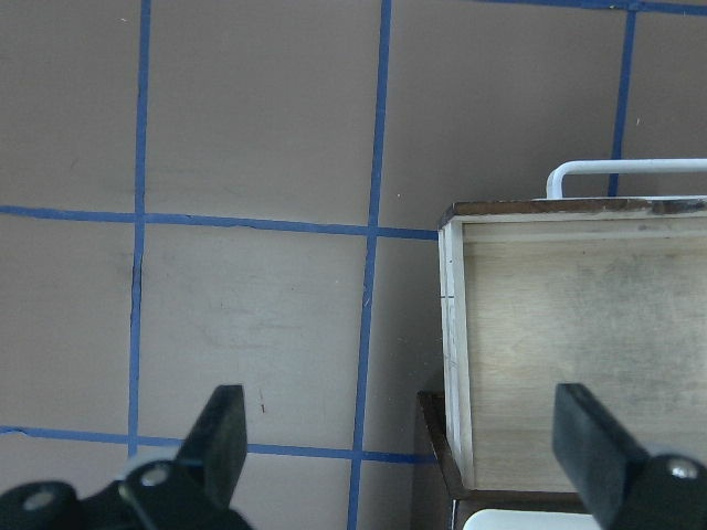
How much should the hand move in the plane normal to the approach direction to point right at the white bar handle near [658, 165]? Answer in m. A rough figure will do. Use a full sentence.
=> The in-plane displacement from the gripper axis to the white bar handle near [658, 165] amounts to 0.21 m to the right and 0.06 m up.
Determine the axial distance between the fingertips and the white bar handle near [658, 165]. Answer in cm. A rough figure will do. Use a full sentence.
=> The forward distance from the fingertips along the gripper's axis to the white bar handle near [658, 165] is 26 cm.
